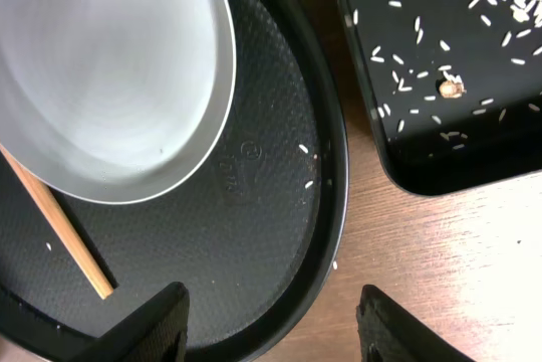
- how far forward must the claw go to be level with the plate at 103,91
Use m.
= 0.150
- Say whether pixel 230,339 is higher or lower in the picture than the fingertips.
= Lower
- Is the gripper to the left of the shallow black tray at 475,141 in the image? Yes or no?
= Yes
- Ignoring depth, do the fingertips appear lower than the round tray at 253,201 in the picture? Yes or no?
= Yes
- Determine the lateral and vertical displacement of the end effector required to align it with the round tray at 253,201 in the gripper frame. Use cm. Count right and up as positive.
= (-1.3, -3.5)
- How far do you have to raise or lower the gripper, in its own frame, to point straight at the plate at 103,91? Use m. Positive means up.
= 0.035
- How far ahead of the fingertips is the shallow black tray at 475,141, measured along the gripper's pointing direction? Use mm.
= 110
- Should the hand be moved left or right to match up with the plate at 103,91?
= left
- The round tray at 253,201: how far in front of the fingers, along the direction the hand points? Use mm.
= 126
